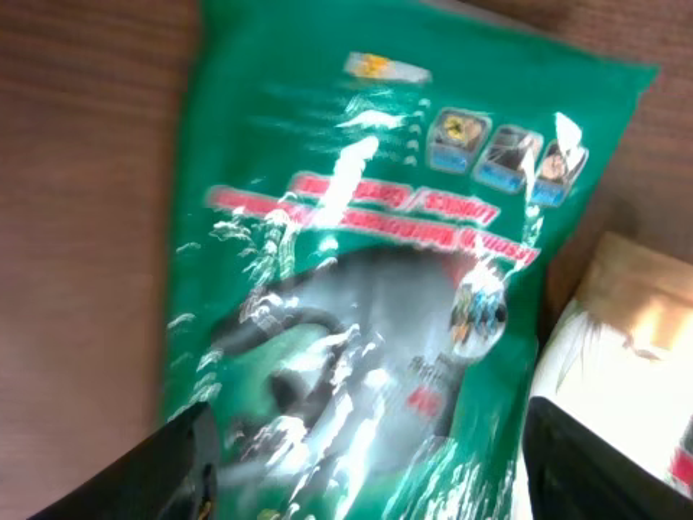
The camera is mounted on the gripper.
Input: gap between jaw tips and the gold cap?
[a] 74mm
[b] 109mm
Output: b
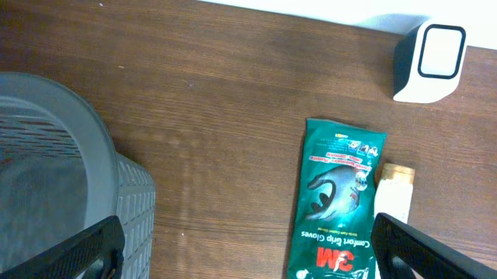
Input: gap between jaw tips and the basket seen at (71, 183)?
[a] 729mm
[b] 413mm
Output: b
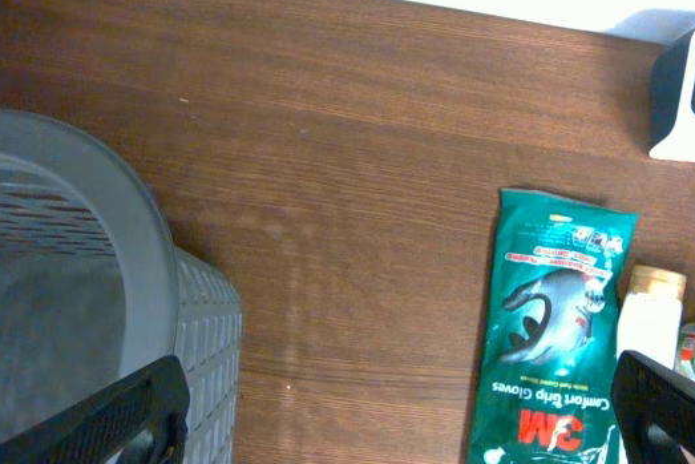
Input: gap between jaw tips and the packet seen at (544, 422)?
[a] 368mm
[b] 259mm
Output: a
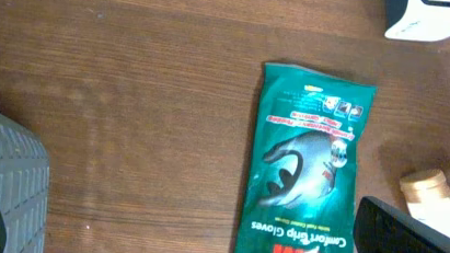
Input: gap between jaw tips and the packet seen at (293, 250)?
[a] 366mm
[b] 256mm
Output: a
